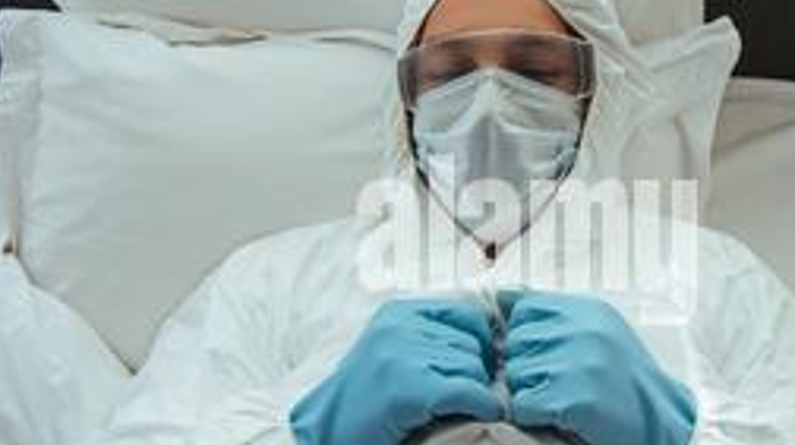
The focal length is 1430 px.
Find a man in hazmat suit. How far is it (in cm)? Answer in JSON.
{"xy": [500, 427], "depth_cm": 110.0}
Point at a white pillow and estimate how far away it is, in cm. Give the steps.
Location: (228, 143)
Edge pixels: (1, 175), (727, 80)
Apparent span = sqrt((727 - 1)**2 + (175 - 80)**2) = 732 px
Actual span ~ 72.5 cm
Distance = focal length * actual span / apparent span = 1430 * 72.5 / 732 = 141.6 cm
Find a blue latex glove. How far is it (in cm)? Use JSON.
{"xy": [399, 386], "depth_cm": 108.9}
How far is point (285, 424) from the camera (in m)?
1.13
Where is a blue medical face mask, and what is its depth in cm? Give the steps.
Location: (496, 149)
Edge pixels: (462, 225), (525, 80)
Apparent span = sqrt((525 - 462)**2 + (225 - 80)**2) = 158 px
Actual span ~ 14.3 cm
Distance = focal length * actual span / apparent span = 1430 * 14.3 / 158 = 129.4 cm
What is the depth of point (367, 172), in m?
1.43
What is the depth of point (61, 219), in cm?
138.5
